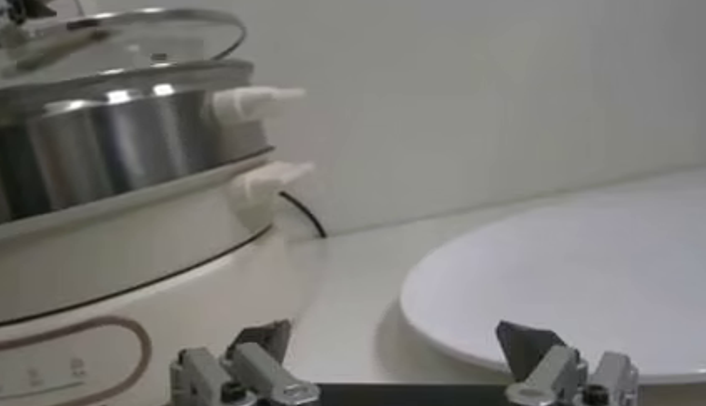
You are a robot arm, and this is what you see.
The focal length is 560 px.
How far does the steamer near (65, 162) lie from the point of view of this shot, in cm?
Estimated at 33.1 cm.

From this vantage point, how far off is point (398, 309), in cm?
It's about 44.6 cm away.

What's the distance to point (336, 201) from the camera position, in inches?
The camera is 30.2 in from point (336, 201).

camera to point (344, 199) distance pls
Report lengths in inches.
The depth is 30.1 in.

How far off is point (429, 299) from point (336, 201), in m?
Around 0.391 m.

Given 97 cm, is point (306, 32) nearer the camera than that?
Yep.

